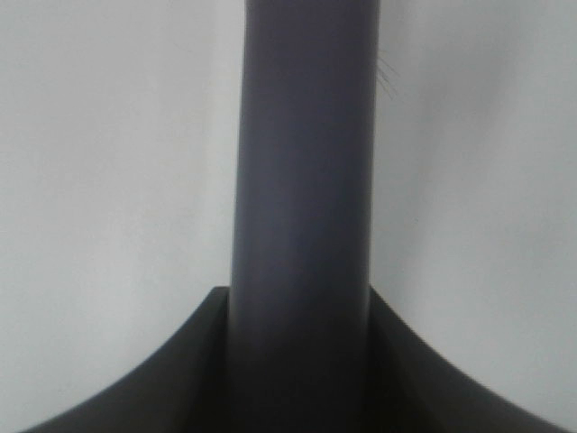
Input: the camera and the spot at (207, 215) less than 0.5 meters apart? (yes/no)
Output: Yes
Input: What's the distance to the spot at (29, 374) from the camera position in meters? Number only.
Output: 0.253
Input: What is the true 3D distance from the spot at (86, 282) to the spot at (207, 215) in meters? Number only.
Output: 0.076
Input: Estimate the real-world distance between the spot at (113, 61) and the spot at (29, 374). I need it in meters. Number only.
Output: 0.177
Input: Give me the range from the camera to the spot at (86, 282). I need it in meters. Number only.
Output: 0.246
